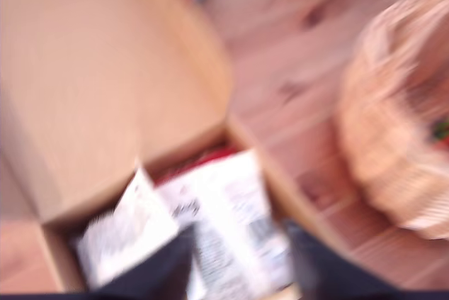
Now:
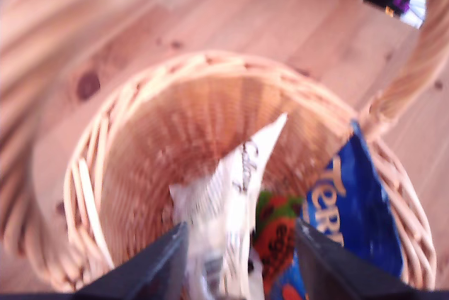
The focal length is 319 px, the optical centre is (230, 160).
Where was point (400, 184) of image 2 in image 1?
out of view
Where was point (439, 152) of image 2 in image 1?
out of view
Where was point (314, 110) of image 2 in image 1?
out of view
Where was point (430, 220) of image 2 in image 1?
out of view
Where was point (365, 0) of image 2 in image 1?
out of view
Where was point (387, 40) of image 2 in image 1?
out of view
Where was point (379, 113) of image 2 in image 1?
out of view
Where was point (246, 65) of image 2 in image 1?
out of view
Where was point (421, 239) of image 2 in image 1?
out of view
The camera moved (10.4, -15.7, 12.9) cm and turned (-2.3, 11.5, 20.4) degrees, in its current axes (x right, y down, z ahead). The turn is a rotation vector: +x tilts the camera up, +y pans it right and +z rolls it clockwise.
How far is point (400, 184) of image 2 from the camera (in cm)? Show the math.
Same point in image 1: out of view, so can't triangulate
Depth by eye ≈ 17.5 cm
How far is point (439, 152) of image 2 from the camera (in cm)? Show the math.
Same point in image 1: out of view, so can't triangulate
Depth by eye ≈ 31.7 cm
